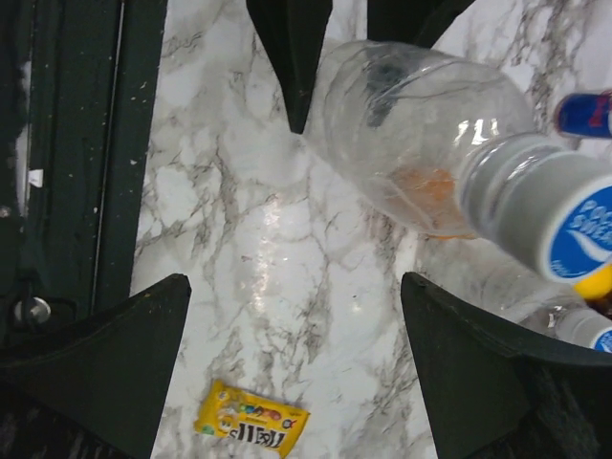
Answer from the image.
Of point (199, 247) and point (437, 278), the lower depth value goes to point (199, 247).
From the lens, point (444, 132) is about 0.109 meters away.
Measured from the camera, point (362, 370) is 0.464 meters away.
Between point (399, 44) and point (33, 243), the greater distance from the camera belongs to point (33, 243).
The depth of point (90, 172) is 0.347 meters.
The direct distance between point (362, 370) and point (399, 44) works out to 0.398 meters.
